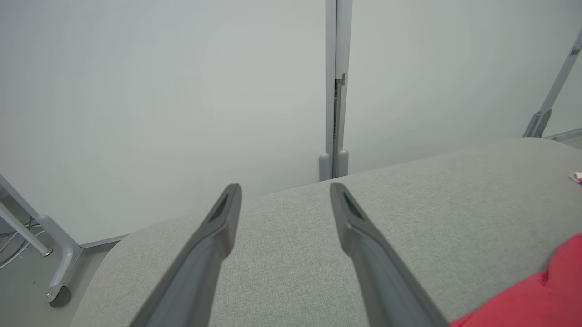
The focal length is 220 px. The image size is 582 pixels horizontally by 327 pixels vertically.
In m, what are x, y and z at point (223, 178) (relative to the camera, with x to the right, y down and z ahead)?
(-0.209, 0.063, 0.707)

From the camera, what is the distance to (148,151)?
613mm

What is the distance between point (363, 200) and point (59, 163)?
0.766 meters

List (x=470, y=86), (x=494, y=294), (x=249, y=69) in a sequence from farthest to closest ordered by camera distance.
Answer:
(x=470, y=86)
(x=249, y=69)
(x=494, y=294)

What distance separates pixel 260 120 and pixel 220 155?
6.25 inches

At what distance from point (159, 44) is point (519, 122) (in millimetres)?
1272

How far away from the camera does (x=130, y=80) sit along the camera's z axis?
0.506 metres

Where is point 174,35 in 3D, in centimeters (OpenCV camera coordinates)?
(-24.9, -26.7, 47.7)

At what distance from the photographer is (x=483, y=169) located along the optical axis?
44.2cm

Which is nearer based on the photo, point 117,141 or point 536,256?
point 536,256

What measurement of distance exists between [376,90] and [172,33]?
0.551 m

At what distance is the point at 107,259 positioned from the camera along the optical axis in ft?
1.235

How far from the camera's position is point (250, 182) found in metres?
0.733

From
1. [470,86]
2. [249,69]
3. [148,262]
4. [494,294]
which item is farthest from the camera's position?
[470,86]

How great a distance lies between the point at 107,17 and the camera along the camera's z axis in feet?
1.407

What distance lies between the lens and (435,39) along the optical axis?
0.605m

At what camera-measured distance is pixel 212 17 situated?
47.4 cm

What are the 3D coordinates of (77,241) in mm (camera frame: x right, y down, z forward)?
(-737, 290, 752)

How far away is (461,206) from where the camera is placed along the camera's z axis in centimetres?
35.7

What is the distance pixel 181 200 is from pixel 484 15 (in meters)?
1.048

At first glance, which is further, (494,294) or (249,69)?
(249,69)

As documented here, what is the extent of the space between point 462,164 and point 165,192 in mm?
795
